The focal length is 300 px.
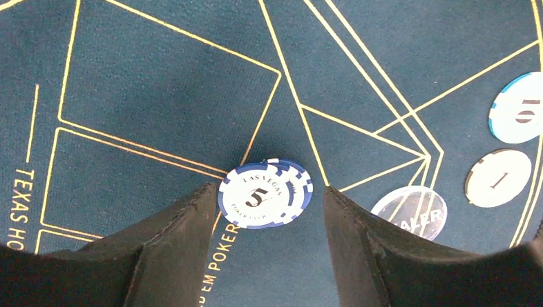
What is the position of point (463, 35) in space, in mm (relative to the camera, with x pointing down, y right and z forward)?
(-58, 94, 144)

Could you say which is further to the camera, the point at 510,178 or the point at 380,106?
the point at 510,178

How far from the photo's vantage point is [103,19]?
12.3cm

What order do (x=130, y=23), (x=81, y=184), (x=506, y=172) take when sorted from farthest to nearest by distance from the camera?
(x=506, y=172), (x=81, y=184), (x=130, y=23)

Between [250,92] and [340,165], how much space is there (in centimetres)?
6.5

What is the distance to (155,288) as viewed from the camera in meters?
0.074

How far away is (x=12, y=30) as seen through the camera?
121 millimetres

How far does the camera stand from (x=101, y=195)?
0.516ft

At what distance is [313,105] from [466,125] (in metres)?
0.090

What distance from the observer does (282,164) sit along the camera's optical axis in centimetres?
15.7

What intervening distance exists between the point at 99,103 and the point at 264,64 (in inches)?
3.09

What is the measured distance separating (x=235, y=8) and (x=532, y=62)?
0.508 feet

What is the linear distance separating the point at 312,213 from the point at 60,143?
13.7 cm

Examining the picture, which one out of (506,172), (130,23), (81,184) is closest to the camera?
(130,23)

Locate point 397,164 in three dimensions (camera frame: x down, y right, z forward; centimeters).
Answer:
(0.6, 7.3, 17.1)

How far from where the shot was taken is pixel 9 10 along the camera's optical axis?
0.388ft

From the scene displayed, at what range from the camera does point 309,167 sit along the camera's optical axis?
0.165 m

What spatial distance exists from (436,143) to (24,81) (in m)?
0.207

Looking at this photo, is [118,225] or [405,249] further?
[118,225]

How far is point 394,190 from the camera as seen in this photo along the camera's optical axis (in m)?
0.177

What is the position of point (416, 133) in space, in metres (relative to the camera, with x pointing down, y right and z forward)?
(-0.011, 0.080, 0.164)

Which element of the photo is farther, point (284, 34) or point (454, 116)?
point (454, 116)

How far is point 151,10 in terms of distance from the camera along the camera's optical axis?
0.407 ft
